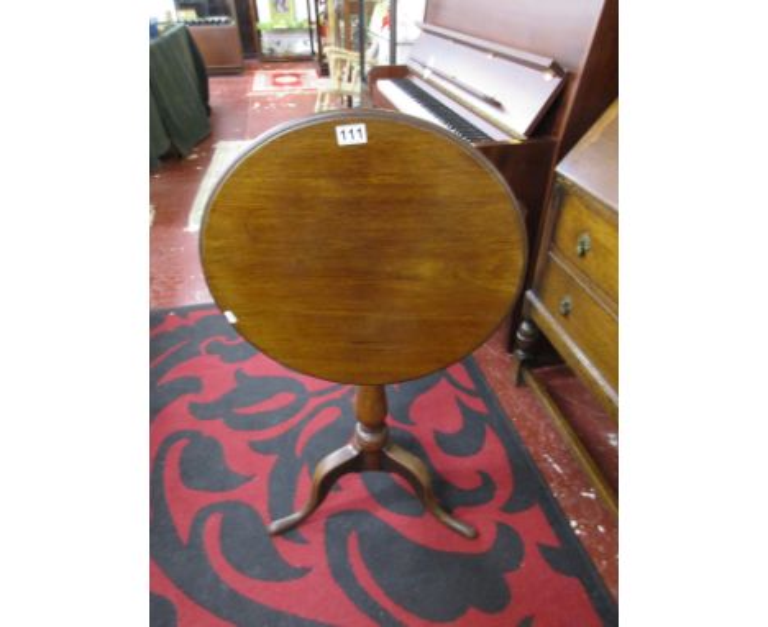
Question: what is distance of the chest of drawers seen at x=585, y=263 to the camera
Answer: 125.8 cm

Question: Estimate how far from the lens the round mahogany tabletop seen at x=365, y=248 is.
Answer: 88.8 cm

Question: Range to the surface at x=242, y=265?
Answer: 90.0 cm

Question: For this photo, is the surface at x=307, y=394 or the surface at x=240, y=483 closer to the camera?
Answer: the surface at x=240, y=483

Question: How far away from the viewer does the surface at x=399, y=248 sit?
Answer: 89.0 cm

